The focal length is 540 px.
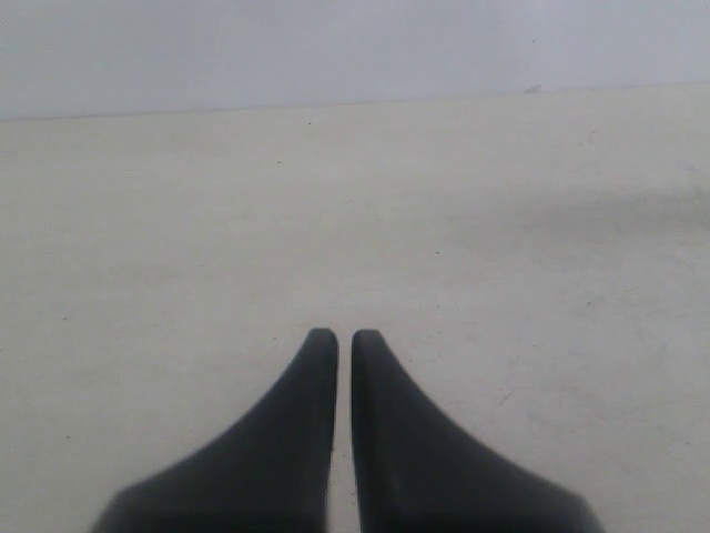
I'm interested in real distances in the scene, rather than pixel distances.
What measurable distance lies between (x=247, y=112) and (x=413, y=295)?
1.294ft

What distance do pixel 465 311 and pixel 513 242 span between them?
101 mm

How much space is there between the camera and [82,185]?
21.32 inches

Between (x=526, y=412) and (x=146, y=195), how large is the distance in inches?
15.40

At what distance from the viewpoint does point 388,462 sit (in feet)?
0.21

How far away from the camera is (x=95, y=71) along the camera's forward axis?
64.2 centimetres

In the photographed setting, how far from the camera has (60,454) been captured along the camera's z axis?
11.93 inches

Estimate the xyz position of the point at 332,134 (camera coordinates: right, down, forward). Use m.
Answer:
(-0.024, -0.125, 0.639)

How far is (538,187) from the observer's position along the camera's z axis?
53.8cm

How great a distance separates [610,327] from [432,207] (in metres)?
0.19

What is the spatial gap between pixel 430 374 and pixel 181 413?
0.500 feet

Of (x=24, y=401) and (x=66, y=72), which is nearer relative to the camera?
(x=24, y=401)

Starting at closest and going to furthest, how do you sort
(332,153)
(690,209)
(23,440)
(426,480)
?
(426,480), (23,440), (690,209), (332,153)

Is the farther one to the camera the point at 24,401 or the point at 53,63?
the point at 53,63

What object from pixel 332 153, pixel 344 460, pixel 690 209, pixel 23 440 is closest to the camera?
pixel 344 460

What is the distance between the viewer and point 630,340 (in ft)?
1.21

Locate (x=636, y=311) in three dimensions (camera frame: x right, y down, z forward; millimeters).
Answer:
(202, 50, 393)

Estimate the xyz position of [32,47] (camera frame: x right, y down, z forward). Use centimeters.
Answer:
(-35.7, -21.7, 61.5)

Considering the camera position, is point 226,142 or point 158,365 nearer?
point 158,365

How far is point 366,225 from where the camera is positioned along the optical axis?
0.48 metres

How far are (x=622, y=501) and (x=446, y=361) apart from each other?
4.70 inches

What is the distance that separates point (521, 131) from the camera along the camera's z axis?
645 mm

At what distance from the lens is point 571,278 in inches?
16.65
